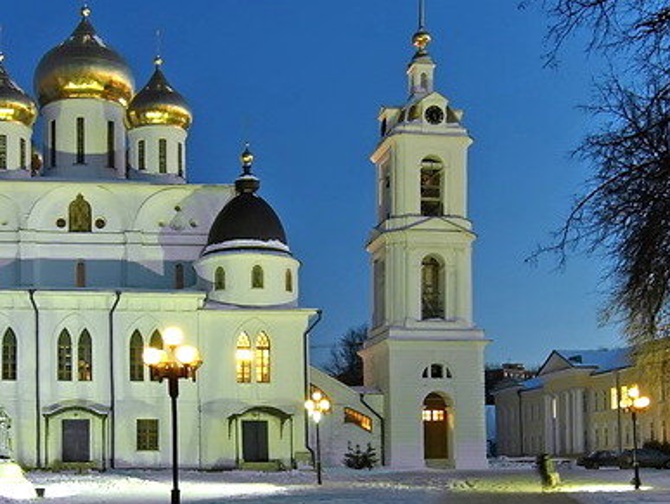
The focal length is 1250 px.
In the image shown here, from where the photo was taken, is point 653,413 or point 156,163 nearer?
point 156,163

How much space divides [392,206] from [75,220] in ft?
47.2

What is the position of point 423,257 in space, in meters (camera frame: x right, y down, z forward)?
(4.04, 0.25, 57.12)

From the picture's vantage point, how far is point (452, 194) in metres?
58.0

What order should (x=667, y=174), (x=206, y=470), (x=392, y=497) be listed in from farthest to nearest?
(x=206, y=470), (x=392, y=497), (x=667, y=174)

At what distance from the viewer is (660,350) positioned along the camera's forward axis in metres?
47.5

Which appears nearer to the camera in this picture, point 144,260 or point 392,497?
point 392,497

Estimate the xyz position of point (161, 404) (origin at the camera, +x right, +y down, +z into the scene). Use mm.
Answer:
(-7233, 6364, 51848)

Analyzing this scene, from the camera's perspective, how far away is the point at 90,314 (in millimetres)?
52109

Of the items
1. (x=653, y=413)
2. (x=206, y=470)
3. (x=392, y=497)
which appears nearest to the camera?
(x=392, y=497)

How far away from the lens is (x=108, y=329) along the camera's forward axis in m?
52.0

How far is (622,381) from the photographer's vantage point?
70.3 metres

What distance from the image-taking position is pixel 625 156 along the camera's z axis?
23912 millimetres

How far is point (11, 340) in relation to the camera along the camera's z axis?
170 feet

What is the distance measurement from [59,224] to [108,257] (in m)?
2.57

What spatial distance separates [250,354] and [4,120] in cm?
1601

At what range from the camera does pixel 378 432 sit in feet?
183

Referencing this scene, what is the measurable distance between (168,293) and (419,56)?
682 inches

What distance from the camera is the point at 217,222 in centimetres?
5558

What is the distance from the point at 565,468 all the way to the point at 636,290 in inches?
1467

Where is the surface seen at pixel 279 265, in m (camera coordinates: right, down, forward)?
(-2.42, 0.62, 54.62)

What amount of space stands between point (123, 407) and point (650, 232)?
113 ft

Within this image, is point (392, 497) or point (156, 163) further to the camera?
point (156, 163)
